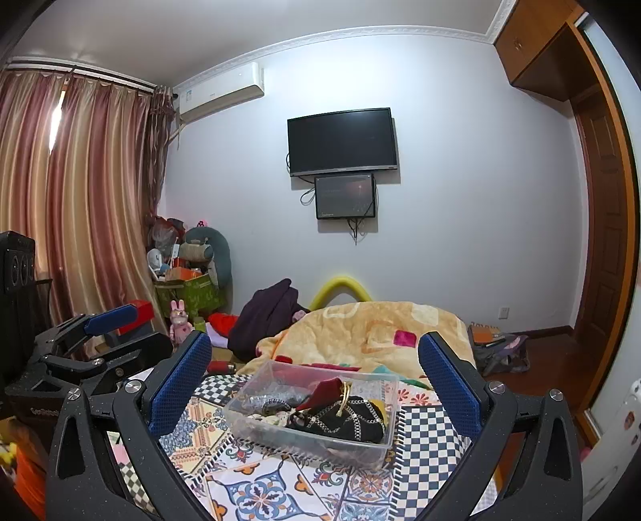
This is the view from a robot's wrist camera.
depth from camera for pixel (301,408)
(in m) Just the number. 0.340
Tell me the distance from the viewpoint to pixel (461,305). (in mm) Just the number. 1554
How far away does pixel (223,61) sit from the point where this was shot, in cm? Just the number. 158.2
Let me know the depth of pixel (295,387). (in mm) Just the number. 454
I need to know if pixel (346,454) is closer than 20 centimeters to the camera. No
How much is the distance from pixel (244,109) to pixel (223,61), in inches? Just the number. 26.1
